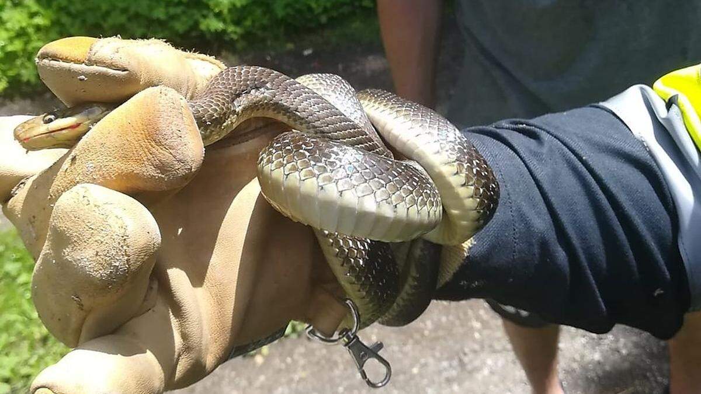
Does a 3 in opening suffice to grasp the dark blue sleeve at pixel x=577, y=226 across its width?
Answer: No
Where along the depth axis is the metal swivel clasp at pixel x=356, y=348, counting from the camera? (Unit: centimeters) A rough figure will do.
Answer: About 48 cm.
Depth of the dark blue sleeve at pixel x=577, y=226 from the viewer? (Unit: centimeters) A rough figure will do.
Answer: I'd say 46 cm.
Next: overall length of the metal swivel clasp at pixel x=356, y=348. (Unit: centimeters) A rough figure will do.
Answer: Around 5 cm long.
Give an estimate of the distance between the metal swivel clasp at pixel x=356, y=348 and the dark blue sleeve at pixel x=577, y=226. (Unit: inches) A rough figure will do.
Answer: I'd say 5 in.
